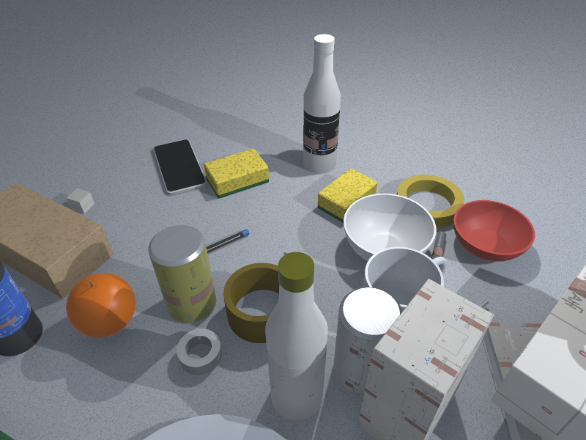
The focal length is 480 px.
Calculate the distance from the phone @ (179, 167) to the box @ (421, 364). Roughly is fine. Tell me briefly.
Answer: Roughly 58 cm in a straight line.
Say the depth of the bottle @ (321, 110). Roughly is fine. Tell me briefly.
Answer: I'd estimate 76 cm.
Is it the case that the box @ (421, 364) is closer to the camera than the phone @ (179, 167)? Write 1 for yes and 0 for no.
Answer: 1
